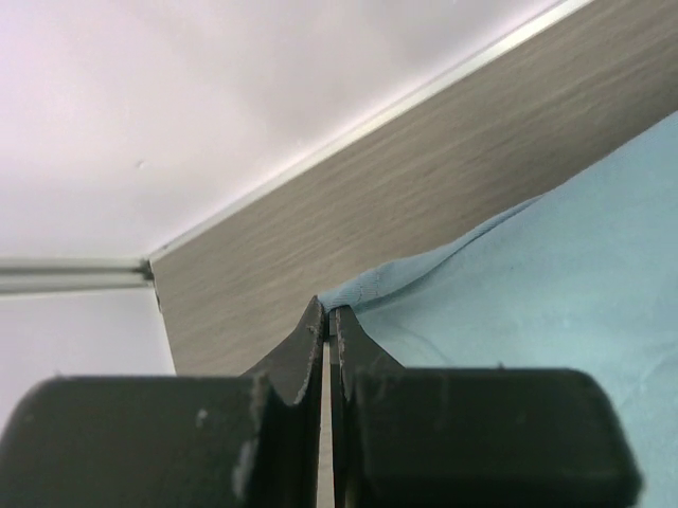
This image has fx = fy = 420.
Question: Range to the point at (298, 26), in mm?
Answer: 224 mm

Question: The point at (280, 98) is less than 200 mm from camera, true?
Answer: Nope

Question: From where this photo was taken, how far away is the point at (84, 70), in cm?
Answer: 20.9 cm

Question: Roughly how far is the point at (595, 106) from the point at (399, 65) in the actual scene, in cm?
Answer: 12.6 cm

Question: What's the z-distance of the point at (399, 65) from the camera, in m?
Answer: 0.284 m

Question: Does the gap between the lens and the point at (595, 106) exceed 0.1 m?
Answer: Yep

